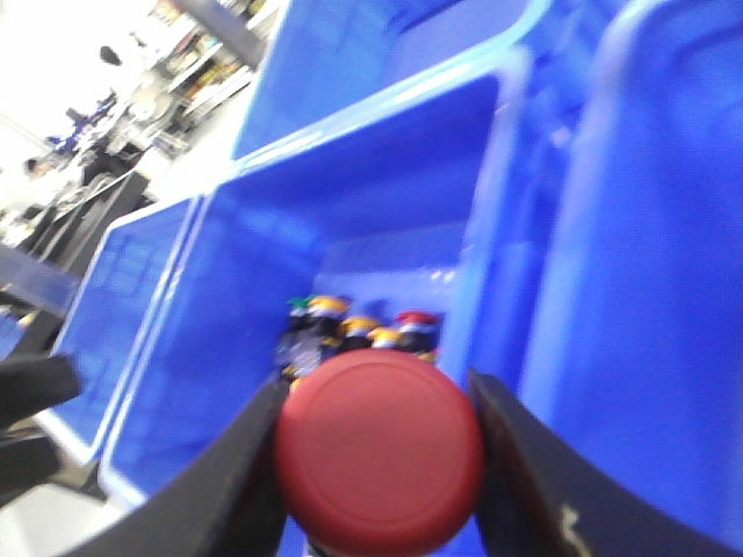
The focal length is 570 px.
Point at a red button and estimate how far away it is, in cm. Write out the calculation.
Location: (381, 450)
Edge pixels: (274, 452), (483, 452)
Span in pixels = 483 - 274 = 209 px
Real span ≈ 3.6 cm
Depth = focal length * real span / span in pixels = 570 * 3.6 / 209 = 9.8 cm
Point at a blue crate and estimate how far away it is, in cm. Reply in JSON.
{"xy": [347, 243], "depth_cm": 67.9}
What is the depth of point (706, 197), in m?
0.300
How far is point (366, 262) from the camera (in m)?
0.635
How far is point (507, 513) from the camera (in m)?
0.090
